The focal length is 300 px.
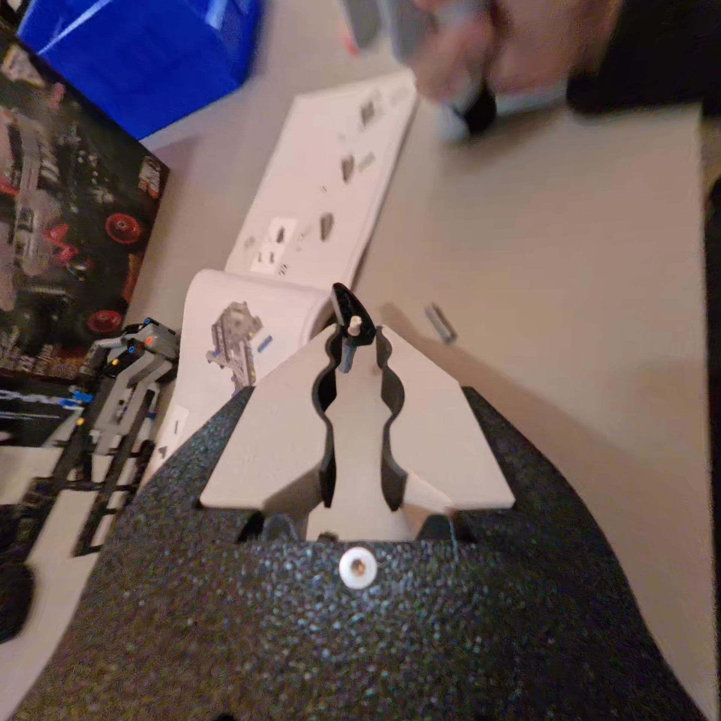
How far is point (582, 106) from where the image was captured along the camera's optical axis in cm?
17.7

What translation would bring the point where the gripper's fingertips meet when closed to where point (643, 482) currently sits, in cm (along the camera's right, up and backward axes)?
(12.4, -6.8, 2.0)

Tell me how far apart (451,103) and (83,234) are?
12.72 inches

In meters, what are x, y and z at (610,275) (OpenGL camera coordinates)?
(0.130, 0.044, -0.157)

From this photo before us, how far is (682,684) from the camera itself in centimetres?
11.5

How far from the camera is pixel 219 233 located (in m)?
0.287

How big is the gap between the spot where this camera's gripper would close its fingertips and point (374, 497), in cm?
9.5

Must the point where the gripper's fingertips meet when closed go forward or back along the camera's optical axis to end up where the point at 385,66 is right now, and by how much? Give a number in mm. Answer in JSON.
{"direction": "forward", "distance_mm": 106}

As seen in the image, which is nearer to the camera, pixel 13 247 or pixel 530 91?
pixel 530 91

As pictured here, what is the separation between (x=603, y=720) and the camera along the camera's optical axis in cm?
3.7

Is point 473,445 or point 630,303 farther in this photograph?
point 630,303

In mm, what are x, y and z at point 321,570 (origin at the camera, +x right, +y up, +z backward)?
(-6, -34, -50)

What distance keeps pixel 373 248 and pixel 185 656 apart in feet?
0.706

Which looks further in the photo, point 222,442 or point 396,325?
point 396,325

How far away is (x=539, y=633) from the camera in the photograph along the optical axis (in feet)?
0.142

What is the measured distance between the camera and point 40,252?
0.248 m

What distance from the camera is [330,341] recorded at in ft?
0.396

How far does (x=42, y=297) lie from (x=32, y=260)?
0.098 feet

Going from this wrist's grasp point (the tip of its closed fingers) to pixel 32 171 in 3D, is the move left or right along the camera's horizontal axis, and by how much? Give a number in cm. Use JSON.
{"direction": "left", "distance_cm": 26.4}

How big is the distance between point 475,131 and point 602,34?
69 mm

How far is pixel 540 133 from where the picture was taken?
0.191 meters

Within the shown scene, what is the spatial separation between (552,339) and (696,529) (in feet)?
0.310

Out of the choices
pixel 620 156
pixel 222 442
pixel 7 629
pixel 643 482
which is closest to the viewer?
pixel 222 442

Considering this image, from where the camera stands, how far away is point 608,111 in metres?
0.173

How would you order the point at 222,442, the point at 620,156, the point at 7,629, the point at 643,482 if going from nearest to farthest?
the point at 222,442 → the point at 643,482 → the point at 620,156 → the point at 7,629

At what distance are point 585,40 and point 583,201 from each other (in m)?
0.074

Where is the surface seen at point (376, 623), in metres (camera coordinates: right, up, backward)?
(0.002, -0.038, -0.044)
